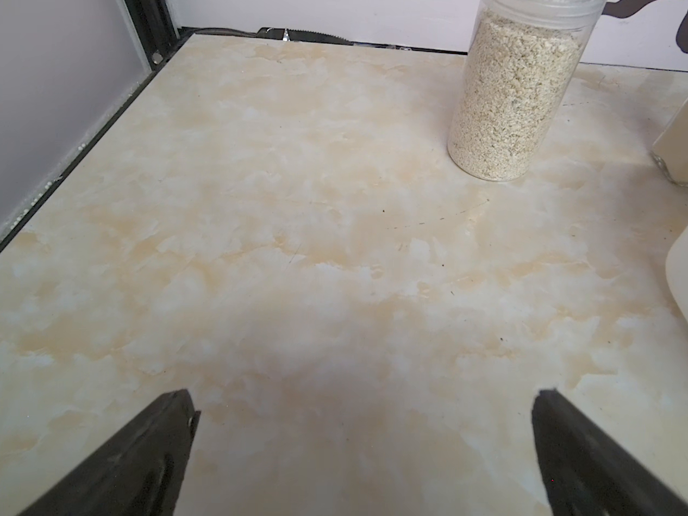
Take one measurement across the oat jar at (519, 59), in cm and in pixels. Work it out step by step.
Real size ≈ 6.1 cm
Edges: (471, 38), (569, 82)
Size in the image = √((569 − 471)² + (82 − 38)²) = 107 px
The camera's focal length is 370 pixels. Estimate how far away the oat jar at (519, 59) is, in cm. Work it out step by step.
Distance from the camera = focal length × real size ÷ size in the image = 370 × 6.1 ÷ 107 = 21.1 cm
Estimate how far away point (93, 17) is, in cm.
35.6
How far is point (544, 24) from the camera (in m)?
0.189
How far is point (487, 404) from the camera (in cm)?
16.5
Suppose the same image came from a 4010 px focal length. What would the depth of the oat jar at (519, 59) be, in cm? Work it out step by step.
Distance from the camera = focal length × real size ÷ size in the image = 4010 × 6.1 ÷ 107 = 228.6 cm
